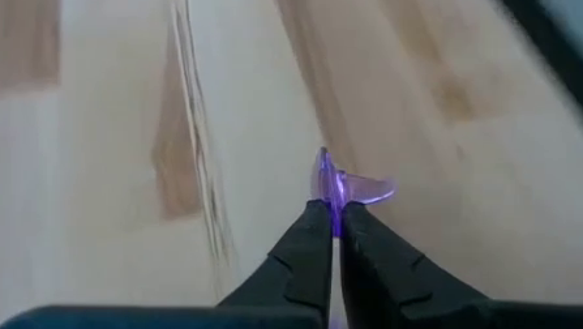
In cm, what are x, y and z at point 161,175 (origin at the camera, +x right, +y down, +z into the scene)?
(-4.2, 0.3, 13.5)

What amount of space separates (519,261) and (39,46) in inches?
7.23

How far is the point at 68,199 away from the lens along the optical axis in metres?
0.131

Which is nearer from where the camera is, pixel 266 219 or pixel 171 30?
pixel 266 219

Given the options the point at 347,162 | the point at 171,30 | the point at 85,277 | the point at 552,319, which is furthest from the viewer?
the point at 171,30

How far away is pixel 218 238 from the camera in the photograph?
12.6 cm

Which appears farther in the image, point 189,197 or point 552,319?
point 189,197

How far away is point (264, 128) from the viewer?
0.145 m

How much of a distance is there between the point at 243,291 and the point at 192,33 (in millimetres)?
128

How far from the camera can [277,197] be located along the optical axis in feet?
0.436

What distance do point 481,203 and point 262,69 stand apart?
89 millimetres

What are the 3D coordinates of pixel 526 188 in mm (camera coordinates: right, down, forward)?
(77, 8, 137)

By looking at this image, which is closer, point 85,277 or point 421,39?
point 85,277

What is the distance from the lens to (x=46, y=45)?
161 mm

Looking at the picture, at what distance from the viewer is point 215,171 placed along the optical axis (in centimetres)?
13.7

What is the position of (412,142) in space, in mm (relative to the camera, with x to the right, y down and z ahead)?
(42, -7, 144)

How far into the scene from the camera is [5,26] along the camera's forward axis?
0.165 m

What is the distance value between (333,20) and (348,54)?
19 mm

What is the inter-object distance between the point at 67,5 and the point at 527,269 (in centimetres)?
19.4

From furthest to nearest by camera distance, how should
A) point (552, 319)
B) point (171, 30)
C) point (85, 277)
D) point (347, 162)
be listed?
point (171, 30), point (347, 162), point (85, 277), point (552, 319)

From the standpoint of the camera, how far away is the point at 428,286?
65 mm

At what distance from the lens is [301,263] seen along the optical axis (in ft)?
0.238

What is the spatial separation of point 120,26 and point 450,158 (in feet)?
0.443
